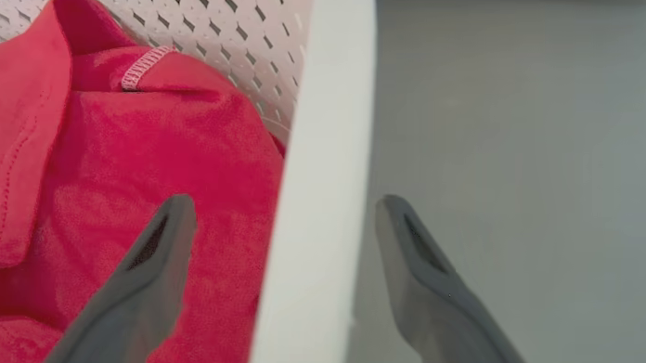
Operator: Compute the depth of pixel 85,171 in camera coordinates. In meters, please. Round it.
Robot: 0.15 m
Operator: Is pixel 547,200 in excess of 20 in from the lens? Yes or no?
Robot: no
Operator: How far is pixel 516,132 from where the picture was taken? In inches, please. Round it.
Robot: 9 in
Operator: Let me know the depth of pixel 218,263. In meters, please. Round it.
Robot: 0.15 m
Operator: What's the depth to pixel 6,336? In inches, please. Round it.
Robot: 5 in
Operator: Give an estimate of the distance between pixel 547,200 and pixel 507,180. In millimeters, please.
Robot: 19 mm
